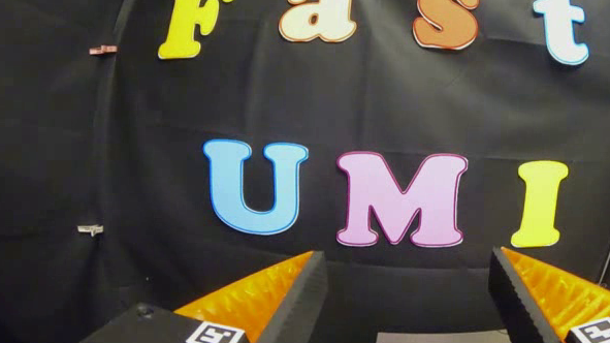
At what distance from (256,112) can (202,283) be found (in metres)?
0.28

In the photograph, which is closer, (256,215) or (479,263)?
(479,263)

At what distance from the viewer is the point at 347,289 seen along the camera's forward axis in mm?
373

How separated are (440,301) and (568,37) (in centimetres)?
37.7

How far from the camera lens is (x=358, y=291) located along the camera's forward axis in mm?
369

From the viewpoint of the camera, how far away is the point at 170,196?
43.1 centimetres

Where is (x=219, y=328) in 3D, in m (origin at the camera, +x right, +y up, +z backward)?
(-0.028, -0.050, -0.084)

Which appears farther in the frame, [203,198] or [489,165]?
[203,198]

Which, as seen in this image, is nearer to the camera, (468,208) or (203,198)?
(468,208)

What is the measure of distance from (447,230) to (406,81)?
0.19m

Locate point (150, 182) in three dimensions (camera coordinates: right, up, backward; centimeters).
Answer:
(-21.9, -2.6, -43.9)

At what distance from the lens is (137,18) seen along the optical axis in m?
0.45

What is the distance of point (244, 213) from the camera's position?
0.40m

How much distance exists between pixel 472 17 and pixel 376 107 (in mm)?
162

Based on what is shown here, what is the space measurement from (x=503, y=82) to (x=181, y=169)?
40.3 cm

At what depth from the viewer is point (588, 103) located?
0.26 m

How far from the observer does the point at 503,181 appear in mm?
303

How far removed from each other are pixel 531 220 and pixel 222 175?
35.3 centimetres

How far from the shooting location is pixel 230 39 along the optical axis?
399mm

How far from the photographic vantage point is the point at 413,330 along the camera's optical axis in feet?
1.17

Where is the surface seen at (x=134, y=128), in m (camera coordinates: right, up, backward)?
(-0.251, 0.055, -0.443)
